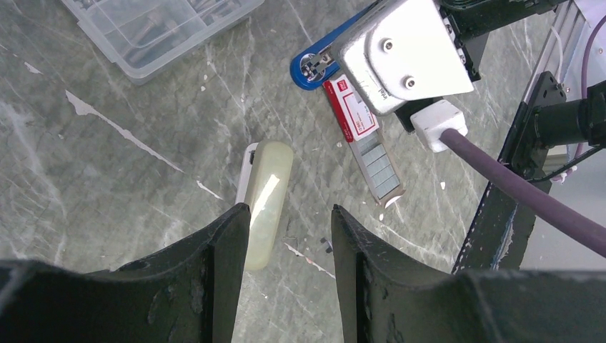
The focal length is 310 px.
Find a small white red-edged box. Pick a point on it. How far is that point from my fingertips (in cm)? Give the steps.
Where the fingertips would meet: pixel (289, 209), depth ≈ 14.9 cm
Small white red-edged box: pixel (356, 118), depth ≈ 31.5 cm
Ahead = object depth − fingertip depth = 31.5 − 14.9 = 16.6 cm
Right of the fingertips ≈ 6.2 cm
Down from the fingertips ≈ -7.4 cm
Straight-line distance = √(ahead² + right² + down²) = √(16.6² + 6.2² + (-7.4)²) = 19.2 cm
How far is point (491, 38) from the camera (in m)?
0.455
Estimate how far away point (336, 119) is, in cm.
32.7
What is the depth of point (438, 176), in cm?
38.8
